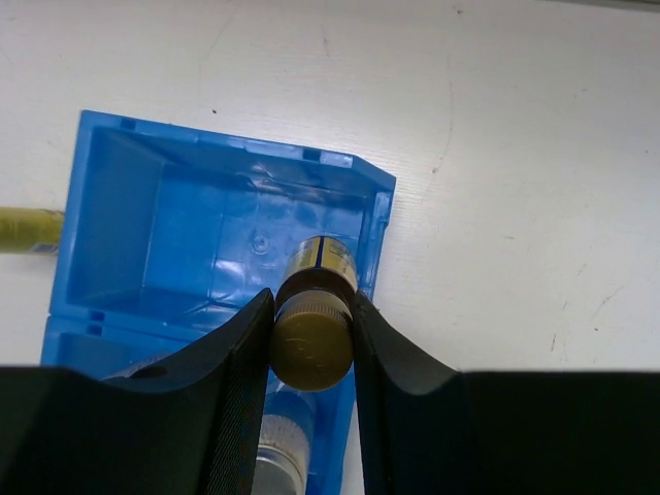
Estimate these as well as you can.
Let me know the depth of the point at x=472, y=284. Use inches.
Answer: about 15.3 in
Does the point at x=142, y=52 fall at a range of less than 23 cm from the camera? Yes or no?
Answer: no
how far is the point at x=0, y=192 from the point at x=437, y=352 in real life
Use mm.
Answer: about 467 mm
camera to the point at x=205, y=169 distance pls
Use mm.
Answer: about 389 mm
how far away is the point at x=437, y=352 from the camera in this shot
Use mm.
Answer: about 391 mm
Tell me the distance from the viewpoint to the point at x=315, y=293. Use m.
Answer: about 0.134 m
